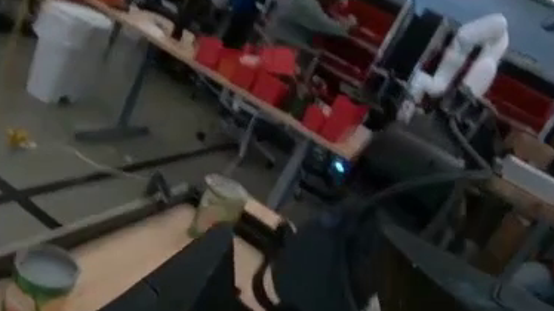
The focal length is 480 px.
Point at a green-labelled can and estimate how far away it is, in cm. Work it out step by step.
Location: (46, 265)
Endpoints: (12, 278), (68, 294)
Size in the image = √((68 − 12)² + (294 − 278)²) = 58 px
Physical size ≈ 5.5 cm
Distance = focal length × physical size / size in the image = 480 × 5.5 / 58 = 45.5 cm
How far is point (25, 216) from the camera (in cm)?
207.0
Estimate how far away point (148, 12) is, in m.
3.003
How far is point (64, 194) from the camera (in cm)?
236.1
